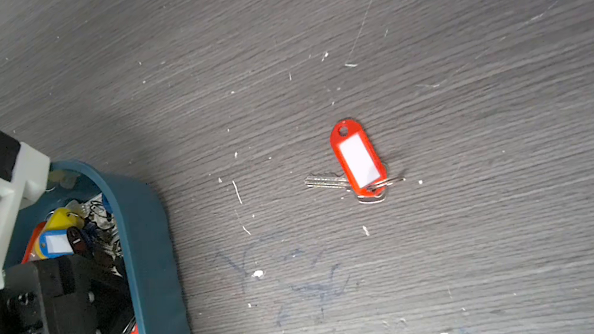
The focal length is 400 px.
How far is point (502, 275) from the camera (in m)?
0.225
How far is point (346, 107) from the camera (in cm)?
25.5
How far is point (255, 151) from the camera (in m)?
0.283
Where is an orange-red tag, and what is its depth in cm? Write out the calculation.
Pixel: (366, 172)
Edge pixels: (341, 120), (377, 197)
Apparent span = sqrt((377 - 341)^2 + (197 - 120)^2) = 85 px
Actual span ≈ 5.1 cm
Depth = focal length * actual span / apparent span = 400 * 5.1 / 85 = 24.0 cm
